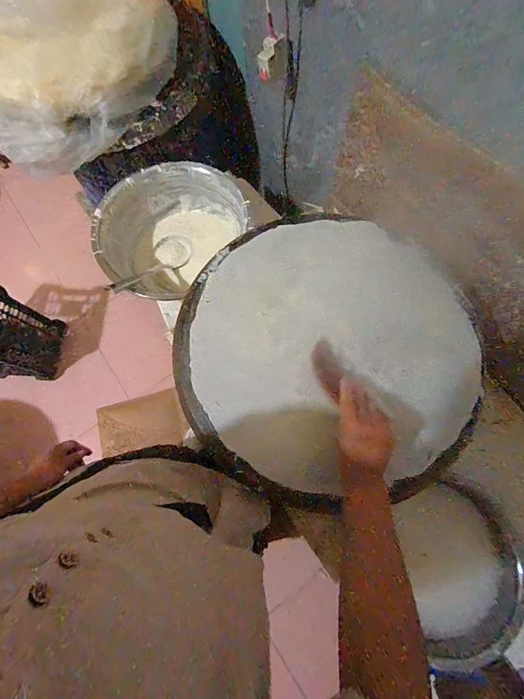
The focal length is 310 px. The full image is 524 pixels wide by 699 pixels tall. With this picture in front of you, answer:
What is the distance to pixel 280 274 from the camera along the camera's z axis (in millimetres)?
583

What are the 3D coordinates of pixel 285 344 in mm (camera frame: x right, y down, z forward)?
(41, -8, 547)

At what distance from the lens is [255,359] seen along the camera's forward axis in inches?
21.57

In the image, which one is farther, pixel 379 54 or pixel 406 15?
pixel 379 54

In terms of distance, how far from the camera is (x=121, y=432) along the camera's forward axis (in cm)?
131.6

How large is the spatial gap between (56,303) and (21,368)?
36.4 cm

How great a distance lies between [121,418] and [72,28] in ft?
4.07

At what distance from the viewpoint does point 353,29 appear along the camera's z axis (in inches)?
27.14

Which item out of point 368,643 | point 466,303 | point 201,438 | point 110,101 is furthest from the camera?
point 110,101

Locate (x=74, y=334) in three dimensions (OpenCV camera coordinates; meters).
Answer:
(-0.900, -0.074, 1.495)

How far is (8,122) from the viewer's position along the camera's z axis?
783mm

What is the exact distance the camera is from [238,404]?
20.71 inches

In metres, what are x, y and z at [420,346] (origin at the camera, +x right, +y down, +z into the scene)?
(0.281, -0.005, 0.552)

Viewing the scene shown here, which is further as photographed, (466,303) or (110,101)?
(110,101)

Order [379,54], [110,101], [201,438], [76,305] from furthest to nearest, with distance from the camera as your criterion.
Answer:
[76,305]
[110,101]
[379,54]
[201,438]

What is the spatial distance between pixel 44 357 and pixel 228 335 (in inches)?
46.89

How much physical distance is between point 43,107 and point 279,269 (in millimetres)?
769

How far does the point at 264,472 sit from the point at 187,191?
0.83 metres

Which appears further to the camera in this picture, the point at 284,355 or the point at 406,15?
the point at 406,15

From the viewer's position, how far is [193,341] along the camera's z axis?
0.56 metres

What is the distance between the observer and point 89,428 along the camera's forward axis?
1366 millimetres

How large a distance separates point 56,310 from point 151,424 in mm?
759

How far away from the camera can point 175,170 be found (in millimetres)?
884
